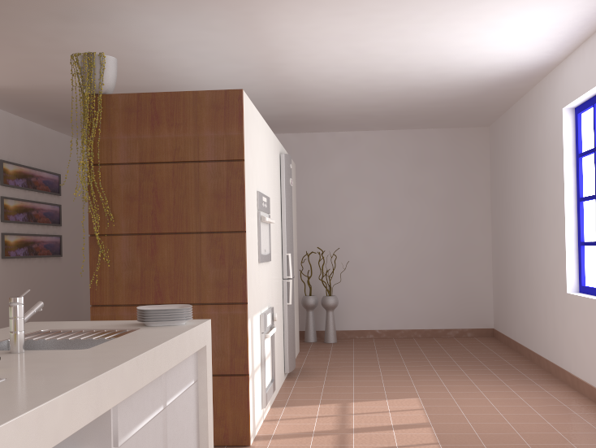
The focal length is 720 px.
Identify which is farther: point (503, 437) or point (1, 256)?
point (1, 256)

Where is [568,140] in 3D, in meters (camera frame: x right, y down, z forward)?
(2.10, -0.65, 5.60)

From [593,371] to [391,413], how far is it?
147cm

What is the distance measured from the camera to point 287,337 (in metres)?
6.00

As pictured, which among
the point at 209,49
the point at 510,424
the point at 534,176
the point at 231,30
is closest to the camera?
the point at 510,424

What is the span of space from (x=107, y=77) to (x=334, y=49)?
172 cm

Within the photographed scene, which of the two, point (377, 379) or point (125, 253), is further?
point (377, 379)

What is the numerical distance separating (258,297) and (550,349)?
114 inches

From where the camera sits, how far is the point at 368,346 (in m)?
7.89

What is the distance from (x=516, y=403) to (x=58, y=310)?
533 centimetres

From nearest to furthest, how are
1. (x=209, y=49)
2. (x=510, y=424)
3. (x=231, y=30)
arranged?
(x=510, y=424) → (x=231, y=30) → (x=209, y=49)

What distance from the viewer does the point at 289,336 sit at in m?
6.04

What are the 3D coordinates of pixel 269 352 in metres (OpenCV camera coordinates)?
(-0.19, 0.88, 4.94)

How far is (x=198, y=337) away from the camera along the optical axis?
2.90 metres

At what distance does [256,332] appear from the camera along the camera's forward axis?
4.39 m

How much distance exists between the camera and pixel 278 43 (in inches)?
195

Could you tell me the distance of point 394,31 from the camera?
15.5 ft

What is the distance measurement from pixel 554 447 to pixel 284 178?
10.2 feet

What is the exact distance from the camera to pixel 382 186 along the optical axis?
8680mm

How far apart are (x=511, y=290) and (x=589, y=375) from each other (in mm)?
2496

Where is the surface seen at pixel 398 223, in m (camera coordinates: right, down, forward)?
(1.21, -0.01, 8.65)

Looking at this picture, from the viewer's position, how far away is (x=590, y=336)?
5.01 m

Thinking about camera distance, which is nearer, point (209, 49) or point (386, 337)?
point (209, 49)
